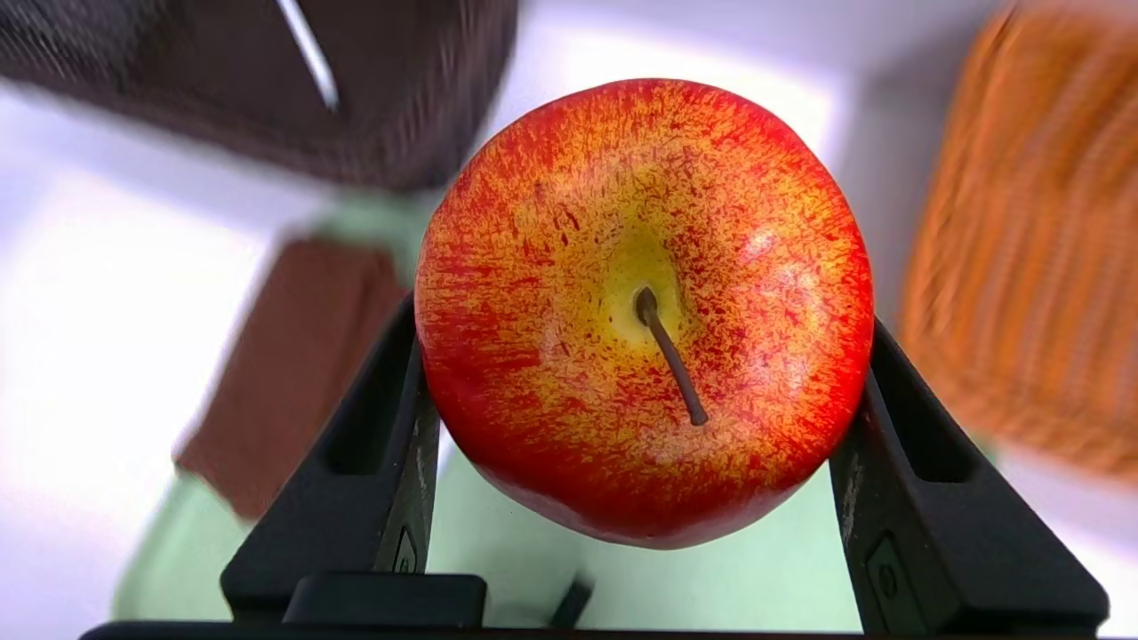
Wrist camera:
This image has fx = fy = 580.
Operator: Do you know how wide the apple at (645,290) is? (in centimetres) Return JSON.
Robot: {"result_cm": 7.0}
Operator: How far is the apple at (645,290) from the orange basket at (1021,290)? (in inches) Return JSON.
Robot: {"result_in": 12.2}
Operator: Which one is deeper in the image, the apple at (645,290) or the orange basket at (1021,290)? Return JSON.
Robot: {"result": "orange basket"}
